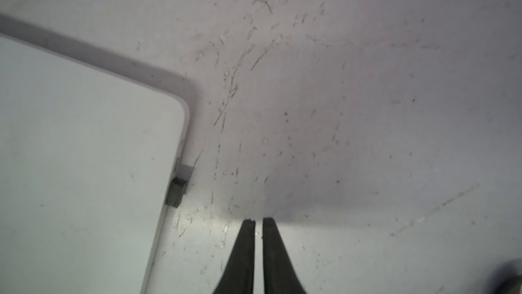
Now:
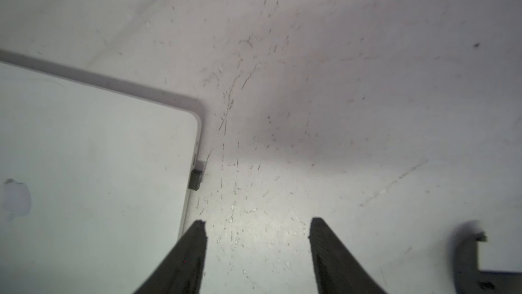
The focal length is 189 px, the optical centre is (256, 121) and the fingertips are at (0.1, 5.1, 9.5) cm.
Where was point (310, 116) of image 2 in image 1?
[342, 117]
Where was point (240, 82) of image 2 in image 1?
[250, 60]
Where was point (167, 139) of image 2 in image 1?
[137, 132]
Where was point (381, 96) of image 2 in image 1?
[436, 99]
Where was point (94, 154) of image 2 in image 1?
[22, 147]
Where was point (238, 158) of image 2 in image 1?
[238, 166]
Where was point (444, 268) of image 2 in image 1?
out of view
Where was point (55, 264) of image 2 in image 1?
out of view
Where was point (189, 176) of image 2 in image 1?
[168, 187]
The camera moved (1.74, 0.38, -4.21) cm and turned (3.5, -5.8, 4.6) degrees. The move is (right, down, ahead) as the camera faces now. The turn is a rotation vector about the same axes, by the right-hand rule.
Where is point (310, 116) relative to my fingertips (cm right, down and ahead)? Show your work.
In image 1: (342, 117)
Lens distortion: small
Without the rotation = (342, 117) rotated by (-3.5, 5.8, -4.6) degrees = (366, 121)
Parallax in x = 366 − 310 = 56 px
Pixels from centre = 366 − 256 = 110 px
Depth = (focal length × move right − pixels from centre × move ahead) / parallax = (189 × 1.74 − 110 × (-4.21)) / 56 = (328.86 − (-463.1)) / 56 = 791.96 / 56 = 14.1 cm
Right of the camera = (x − centre x) × depth / focal length = (310 − 256) × 14.1 / 189 = 4.0 cm
Down from the camera = (y − centre y) × depth / focal length = (116 − 121) × 14.1 / 189 = -0.4 cm
From the fingertips = (right, down, depth) − fingertips = (4.0, -0.4, 14.1) − (0.1, 5.1, 9.5) = (3.9, -5.5, 4.6) cm
Would the fingertips close on that exact spot? no
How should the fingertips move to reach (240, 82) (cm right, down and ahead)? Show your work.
In image 1: (250, 60)
Lens distortion: small
Without the rotation = (250, 60) rotated by (-3.5, 5.8, -4.6) degrees = (265, 72)
Parallax in x = 265 − 240 = 25 px
Pixels from centre = 265 − 256 = 9 px
Depth = (focal length × move right − pixels from centre × move ahead) / parallax = (189 × 1.74 − 9 × (-4.21)) / 25 = (328.86 − (-37.89)) / 25 = 366.75 / 25 = 14.7 cm
Right of the camera ≈ -1.2 cm
Down from the camera ≈ -2.8 cm
From the fingertips = (right, down, depth) − fingertips = (-1.2, -2.8, 14.7) − (0.1, 5.1, 9.5) = (-1.3, -7.9, 5.2) cm
Would the fingertips close on that exact spot? no
